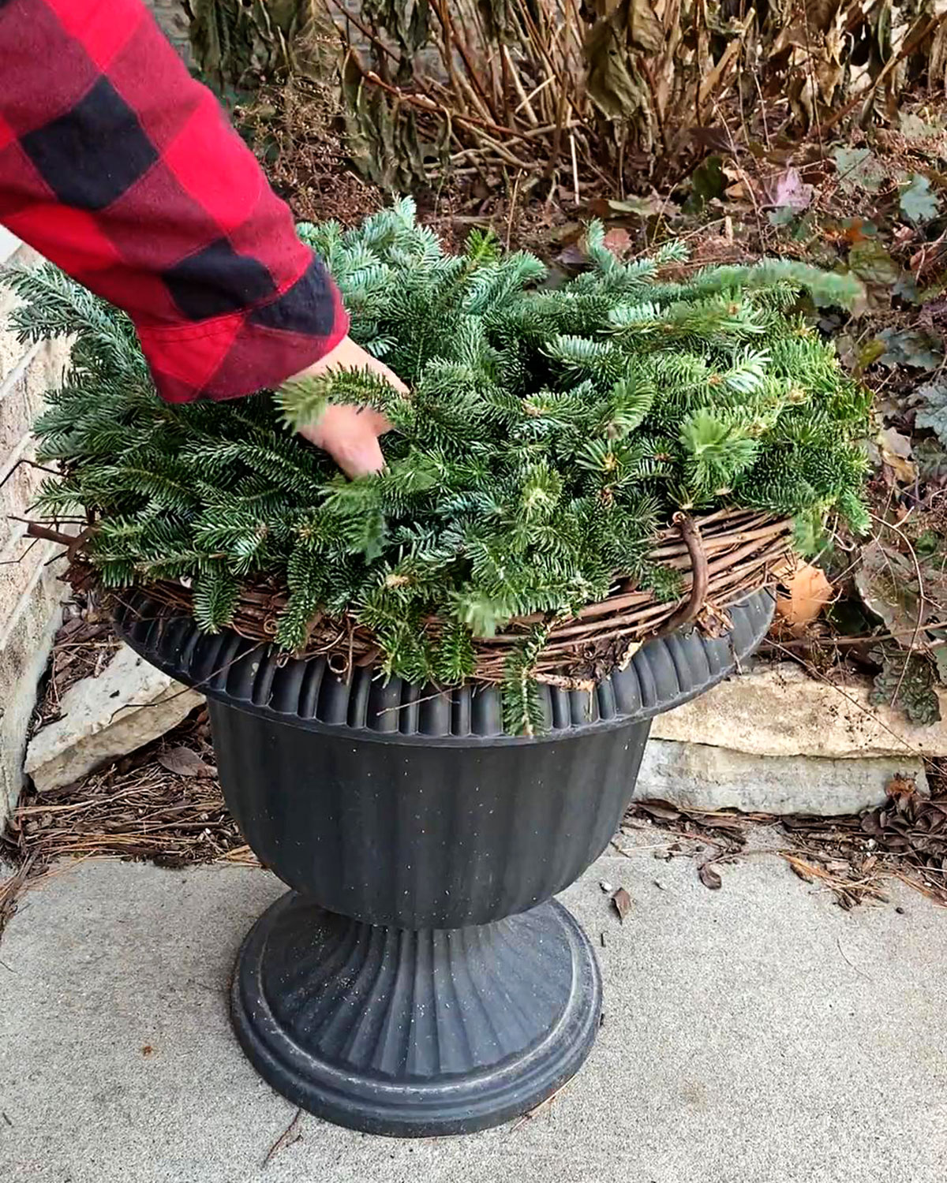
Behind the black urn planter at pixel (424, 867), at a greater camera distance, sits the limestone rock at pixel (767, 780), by 0.4 metres.
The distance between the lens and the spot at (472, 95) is 1.8 metres.
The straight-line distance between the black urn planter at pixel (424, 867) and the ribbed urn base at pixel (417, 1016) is 0.2 metres.
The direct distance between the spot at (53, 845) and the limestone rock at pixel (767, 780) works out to 0.6 metres.
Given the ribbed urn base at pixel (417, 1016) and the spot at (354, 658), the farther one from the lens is the ribbed urn base at pixel (417, 1016).
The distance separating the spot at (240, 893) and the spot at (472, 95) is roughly 1.0 metres.
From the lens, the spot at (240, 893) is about 1.3 metres away.
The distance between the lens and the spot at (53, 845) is 1.4 metres.
